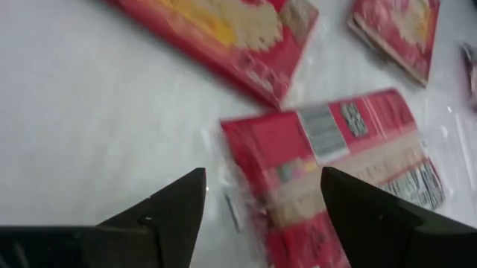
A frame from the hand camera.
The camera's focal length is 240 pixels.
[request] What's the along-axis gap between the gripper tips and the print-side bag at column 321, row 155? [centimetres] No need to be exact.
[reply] Around 4 cm to go.
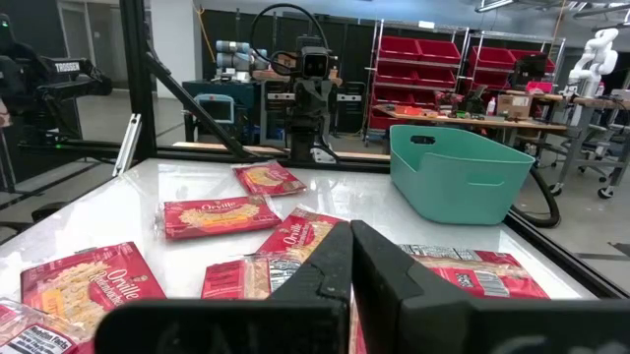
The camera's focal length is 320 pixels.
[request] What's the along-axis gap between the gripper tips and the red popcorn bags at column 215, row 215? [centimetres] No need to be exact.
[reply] Around 32 cm to go.
